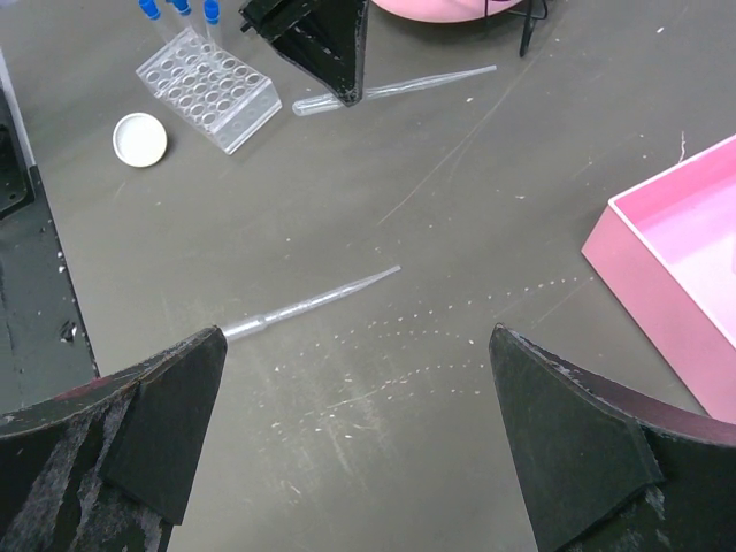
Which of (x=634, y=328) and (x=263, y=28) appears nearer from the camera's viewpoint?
(x=263, y=28)

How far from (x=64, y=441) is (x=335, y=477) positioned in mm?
268

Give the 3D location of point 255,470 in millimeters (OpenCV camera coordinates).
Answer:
(-81, 137, 322)

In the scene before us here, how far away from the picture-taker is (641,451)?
0.231 feet

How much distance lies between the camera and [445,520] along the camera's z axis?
0.292 metres

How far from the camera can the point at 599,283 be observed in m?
0.333

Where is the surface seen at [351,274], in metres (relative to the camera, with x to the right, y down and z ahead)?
(-0.013, -0.005, 0.369)

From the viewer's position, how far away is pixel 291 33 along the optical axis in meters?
0.283

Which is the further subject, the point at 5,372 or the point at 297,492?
the point at 5,372

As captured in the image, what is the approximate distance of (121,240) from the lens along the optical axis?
1.377ft

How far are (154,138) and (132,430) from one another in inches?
16.80

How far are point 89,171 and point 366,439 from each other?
391 millimetres

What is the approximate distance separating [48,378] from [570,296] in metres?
0.426

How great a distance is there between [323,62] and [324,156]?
0.117 m

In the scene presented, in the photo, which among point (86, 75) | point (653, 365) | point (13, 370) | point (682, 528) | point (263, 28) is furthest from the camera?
point (86, 75)

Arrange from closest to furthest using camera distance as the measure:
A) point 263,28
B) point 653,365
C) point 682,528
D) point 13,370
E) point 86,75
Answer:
1. point 682,528
2. point 263,28
3. point 653,365
4. point 13,370
5. point 86,75

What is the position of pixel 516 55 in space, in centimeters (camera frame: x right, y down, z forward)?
(14.2, -21.4, 42.7)

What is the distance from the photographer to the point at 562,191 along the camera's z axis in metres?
0.366

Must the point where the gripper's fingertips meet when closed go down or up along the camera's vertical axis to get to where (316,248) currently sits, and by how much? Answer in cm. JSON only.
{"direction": "up", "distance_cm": 4.6}

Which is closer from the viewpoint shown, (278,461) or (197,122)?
(278,461)

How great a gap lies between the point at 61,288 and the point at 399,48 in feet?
1.304

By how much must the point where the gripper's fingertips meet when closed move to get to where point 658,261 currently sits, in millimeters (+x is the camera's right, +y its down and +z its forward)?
(174, -31, 113)

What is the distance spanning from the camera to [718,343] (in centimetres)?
24.8

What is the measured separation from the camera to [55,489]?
6.8 cm

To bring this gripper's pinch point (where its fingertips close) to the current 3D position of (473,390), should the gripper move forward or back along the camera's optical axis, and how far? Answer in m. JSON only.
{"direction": "forward", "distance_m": 0.170}

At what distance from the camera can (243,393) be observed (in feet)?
1.133

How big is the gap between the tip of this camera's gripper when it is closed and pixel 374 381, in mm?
192
